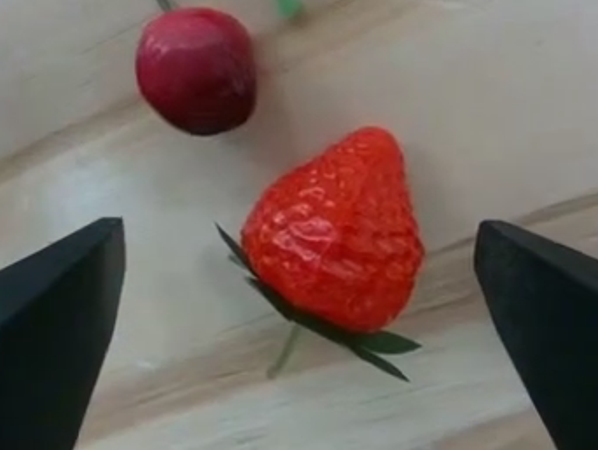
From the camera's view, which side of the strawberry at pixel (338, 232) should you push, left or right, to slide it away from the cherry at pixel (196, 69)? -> left
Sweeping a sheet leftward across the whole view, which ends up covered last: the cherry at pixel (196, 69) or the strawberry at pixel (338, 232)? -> the cherry
